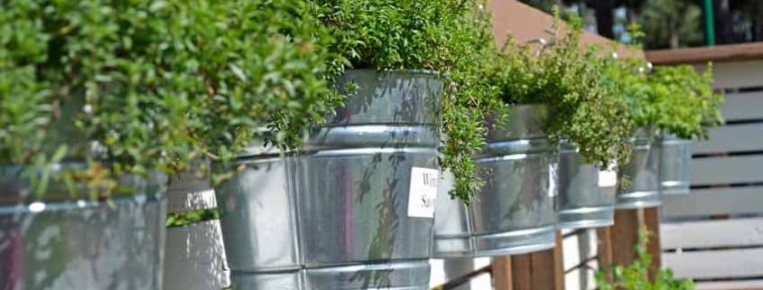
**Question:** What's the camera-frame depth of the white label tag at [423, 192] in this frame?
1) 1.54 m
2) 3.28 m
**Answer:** 2

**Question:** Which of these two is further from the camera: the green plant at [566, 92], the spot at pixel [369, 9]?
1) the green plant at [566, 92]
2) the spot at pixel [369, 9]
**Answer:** 1

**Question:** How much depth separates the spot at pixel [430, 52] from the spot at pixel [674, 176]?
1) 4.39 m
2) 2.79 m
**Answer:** 2

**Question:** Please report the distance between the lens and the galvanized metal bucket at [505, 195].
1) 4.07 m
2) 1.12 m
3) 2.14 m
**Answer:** 1

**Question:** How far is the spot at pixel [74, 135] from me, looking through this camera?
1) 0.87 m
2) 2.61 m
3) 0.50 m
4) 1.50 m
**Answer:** 2

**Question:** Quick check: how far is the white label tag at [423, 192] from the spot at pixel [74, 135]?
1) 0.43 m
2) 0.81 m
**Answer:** 2

